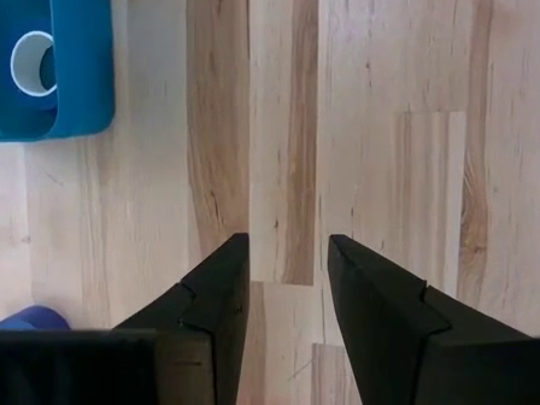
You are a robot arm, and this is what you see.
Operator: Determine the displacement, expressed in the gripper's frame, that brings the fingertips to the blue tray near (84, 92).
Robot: left by 11.7 centimeters, up by 3.1 centimeters, forward by 15.2 centimeters
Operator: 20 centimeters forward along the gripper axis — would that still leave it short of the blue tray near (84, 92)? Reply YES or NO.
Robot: NO
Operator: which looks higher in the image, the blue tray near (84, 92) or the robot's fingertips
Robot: the blue tray near (84, 92)
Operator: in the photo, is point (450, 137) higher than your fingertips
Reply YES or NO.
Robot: YES
